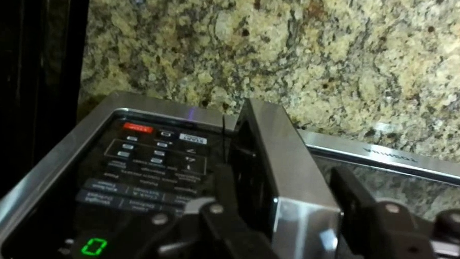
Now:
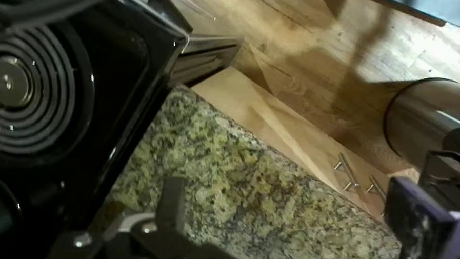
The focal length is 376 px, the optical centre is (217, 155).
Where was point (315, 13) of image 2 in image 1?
out of view
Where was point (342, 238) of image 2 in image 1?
out of view
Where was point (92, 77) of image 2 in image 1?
out of view
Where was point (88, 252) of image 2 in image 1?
on the gripper
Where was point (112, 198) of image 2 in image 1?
[88, 94]
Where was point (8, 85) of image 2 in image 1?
out of view
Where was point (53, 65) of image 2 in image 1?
out of view
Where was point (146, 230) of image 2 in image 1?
on the gripper
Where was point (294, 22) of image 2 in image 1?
out of view
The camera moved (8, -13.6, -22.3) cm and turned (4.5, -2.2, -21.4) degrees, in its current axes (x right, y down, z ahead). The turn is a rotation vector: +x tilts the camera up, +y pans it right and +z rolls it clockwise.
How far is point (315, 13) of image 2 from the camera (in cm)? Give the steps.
Same point in image 1: out of view, so can't triangulate
Estimated depth ≈ 124.9 cm
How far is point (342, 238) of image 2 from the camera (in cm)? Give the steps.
Same point in image 1: out of view, so can't triangulate
Estimated depth ≈ 55.4 cm
